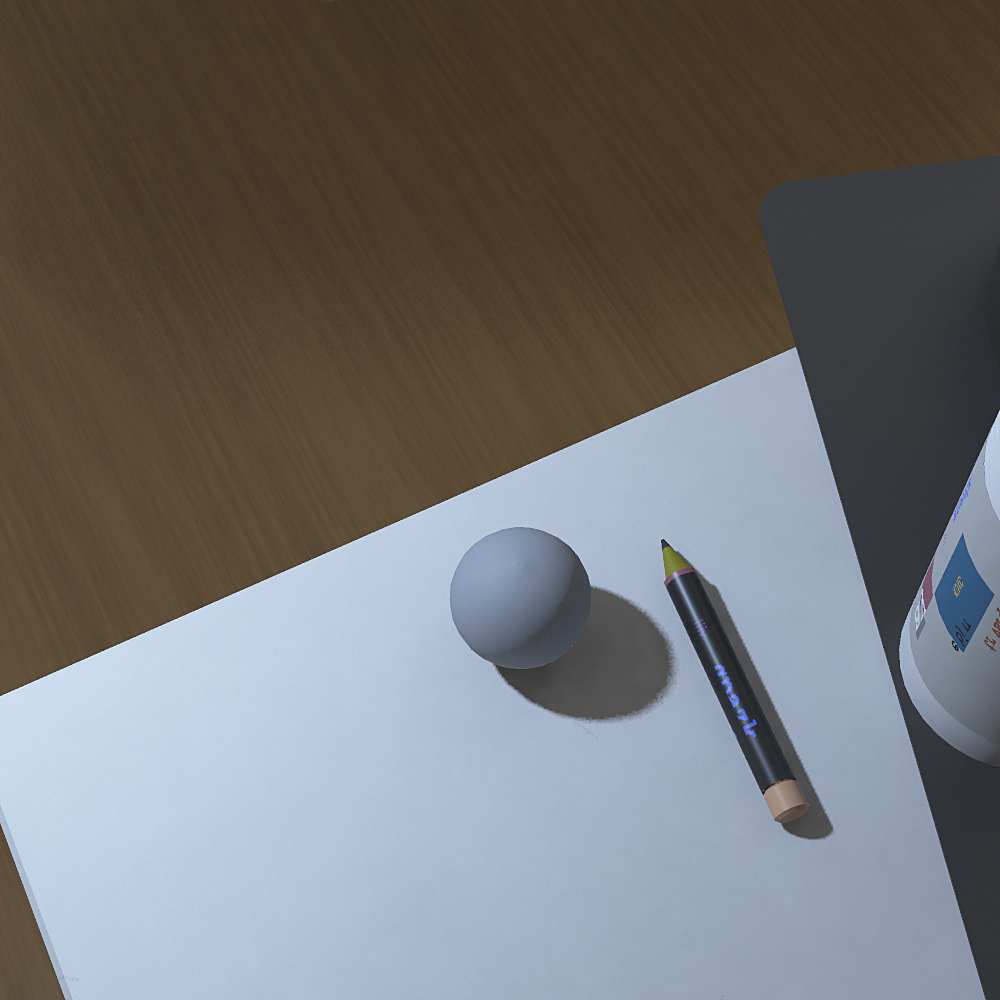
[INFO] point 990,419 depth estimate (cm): 52.4
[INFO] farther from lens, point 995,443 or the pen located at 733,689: pen located at 733,689
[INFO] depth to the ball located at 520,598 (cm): 45.4
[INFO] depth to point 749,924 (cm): 44.8
